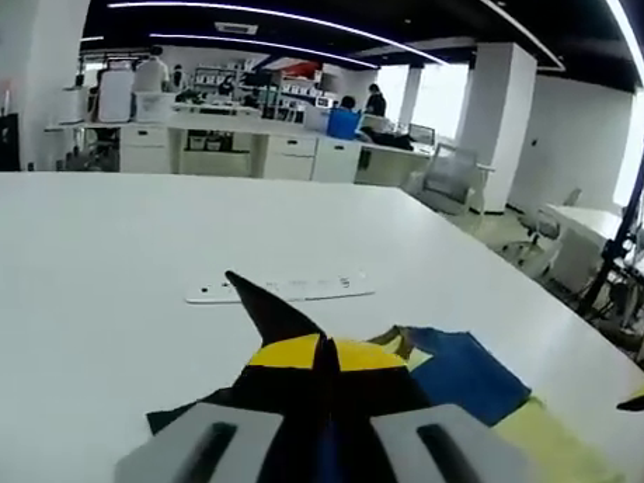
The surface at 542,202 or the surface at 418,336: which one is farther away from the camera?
The surface at 542,202
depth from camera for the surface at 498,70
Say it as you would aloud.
One hundred thirty-one inches
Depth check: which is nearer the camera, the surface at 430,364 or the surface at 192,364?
The surface at 192,364
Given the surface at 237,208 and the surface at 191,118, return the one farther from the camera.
The surface at 191,118
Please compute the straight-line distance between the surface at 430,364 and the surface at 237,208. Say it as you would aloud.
Twenty-two inches
